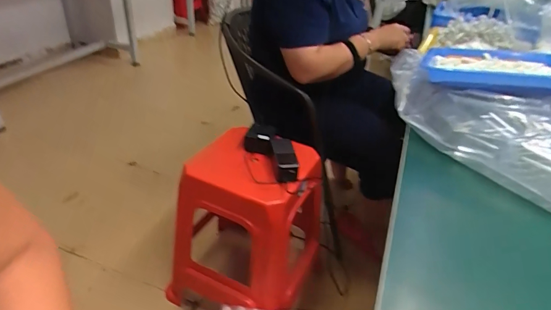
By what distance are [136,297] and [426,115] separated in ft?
3.356

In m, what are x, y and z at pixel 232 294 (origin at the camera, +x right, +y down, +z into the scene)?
(-0.117, 0.383, 1.041)

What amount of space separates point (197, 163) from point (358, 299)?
2.140 ft

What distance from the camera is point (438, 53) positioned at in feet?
3.064

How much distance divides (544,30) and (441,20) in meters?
0.387

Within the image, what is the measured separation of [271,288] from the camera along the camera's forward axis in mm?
1022

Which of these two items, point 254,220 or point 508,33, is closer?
point 254,220

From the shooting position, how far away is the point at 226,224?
4.906ft

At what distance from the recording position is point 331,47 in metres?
1.129

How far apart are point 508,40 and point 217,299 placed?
114.5 centimetres

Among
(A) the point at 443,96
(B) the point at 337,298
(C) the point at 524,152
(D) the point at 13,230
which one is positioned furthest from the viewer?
(B) the point at 337,298

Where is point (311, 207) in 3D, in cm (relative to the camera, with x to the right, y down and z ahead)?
(11.8, 17.5, 126.1)

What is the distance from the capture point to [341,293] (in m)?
1.188

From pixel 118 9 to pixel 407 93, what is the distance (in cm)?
223.7

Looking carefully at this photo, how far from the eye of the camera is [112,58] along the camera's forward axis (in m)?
2.539

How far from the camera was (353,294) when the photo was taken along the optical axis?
3.865 ft

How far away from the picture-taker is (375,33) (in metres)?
1.189

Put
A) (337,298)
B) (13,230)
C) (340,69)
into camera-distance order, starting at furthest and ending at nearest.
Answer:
(340,69)
(337,298)
(13,230)

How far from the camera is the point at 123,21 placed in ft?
8.170

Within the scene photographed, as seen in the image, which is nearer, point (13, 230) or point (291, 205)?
point (13, 230)

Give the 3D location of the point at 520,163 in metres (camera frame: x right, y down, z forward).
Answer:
(0.358, 0.012, 0.556)

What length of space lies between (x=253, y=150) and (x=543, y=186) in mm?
688
